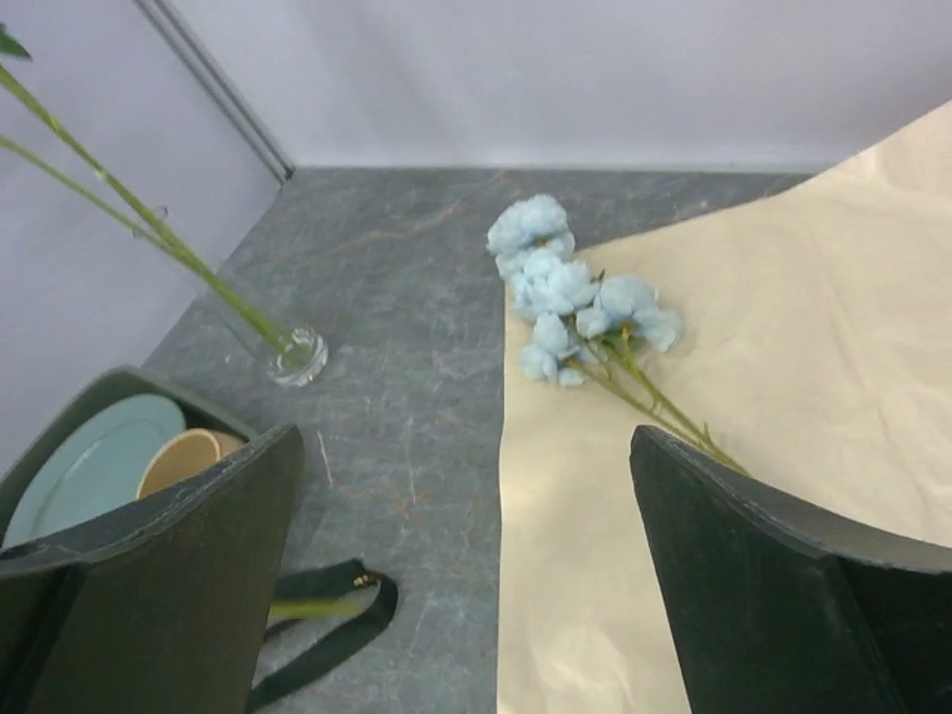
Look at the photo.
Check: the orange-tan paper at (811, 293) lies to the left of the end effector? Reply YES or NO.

NO

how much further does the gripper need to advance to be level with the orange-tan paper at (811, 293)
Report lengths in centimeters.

24.1

